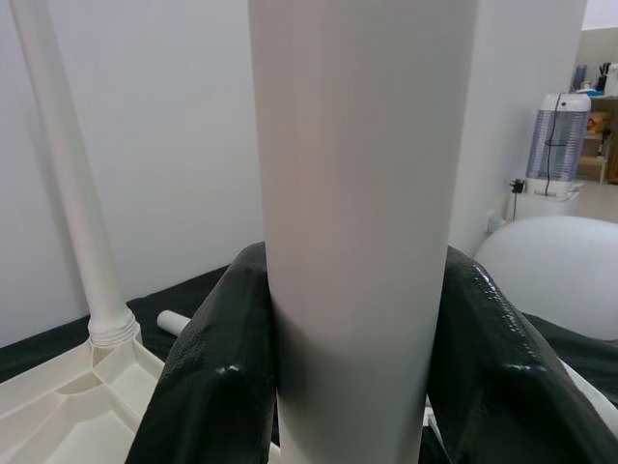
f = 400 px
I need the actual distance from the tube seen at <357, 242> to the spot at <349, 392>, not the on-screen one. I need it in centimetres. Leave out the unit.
2.7
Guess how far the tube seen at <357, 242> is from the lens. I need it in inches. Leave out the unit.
2.3
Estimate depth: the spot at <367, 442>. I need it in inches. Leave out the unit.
2.8
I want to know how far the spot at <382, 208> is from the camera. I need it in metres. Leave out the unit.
0.057
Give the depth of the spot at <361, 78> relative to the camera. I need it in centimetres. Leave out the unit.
5.4
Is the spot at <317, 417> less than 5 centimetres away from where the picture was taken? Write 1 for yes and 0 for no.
0
